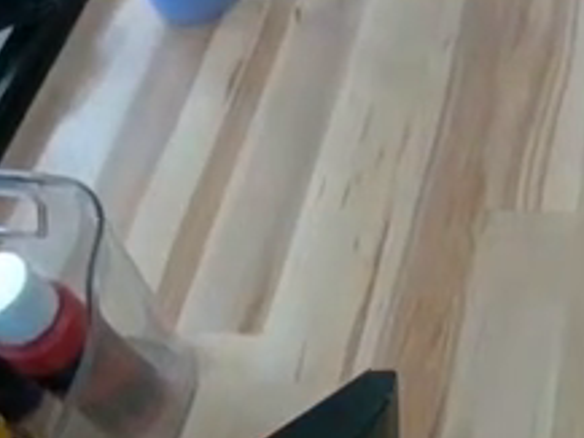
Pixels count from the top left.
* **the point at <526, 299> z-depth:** 36.8 cm.
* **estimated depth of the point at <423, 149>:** 43.8 cm.
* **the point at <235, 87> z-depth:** 50.7 cm.
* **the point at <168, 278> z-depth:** 44.0 cm.
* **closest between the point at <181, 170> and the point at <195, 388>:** The point at <195, 388>.
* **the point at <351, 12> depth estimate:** 51.6 cm.
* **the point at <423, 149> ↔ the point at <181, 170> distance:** 12.9 cm.
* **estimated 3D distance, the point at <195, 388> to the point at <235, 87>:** 18.4 cm.
